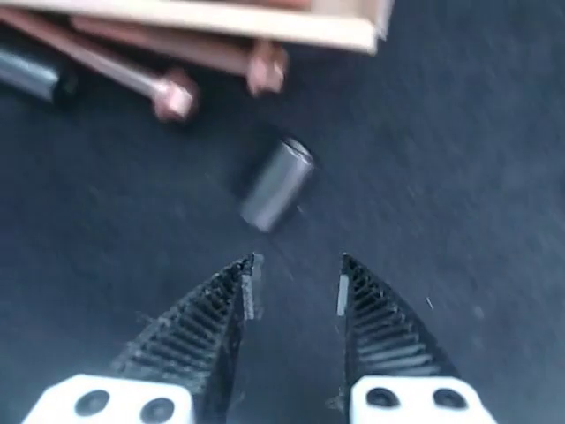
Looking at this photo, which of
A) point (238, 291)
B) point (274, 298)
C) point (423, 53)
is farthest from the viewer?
point (274, 298)

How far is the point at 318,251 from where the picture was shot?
0.185 metres

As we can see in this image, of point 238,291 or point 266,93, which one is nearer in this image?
point 238,291

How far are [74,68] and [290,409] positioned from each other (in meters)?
0.202

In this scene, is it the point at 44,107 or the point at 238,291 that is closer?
the point at 238,291

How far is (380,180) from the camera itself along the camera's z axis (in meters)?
0.168

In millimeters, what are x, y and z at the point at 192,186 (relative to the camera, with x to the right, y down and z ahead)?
(-38, -9, 180)

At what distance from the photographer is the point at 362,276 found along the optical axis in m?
0.119

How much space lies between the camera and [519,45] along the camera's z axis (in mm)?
143

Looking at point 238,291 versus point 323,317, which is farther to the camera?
point 323,317

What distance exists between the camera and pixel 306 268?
18.9 cm

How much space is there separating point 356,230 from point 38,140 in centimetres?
14.7

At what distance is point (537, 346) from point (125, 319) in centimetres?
20.6

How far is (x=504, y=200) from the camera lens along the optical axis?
0.543 feet

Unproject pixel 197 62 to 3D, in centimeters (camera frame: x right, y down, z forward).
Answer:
(-3.1, -5.6, 15.5)

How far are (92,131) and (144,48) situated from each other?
4.4 centimetres

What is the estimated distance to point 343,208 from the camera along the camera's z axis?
0.175 meters

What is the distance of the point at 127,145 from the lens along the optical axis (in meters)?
0.175

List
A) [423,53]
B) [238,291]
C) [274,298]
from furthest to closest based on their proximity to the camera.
[274,298] > [423,53] > [238,291]

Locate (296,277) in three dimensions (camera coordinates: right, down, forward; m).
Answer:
(0.008, 0.034, 0.191)

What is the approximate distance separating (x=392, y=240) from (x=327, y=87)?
73 mm

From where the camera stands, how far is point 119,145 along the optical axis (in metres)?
0.176

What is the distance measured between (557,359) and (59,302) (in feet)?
0.832
